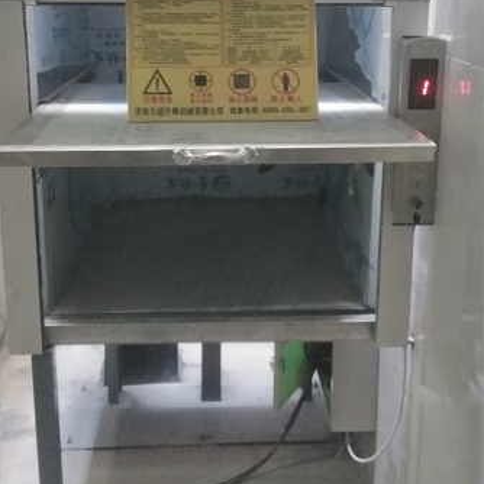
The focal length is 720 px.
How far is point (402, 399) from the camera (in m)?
1.83
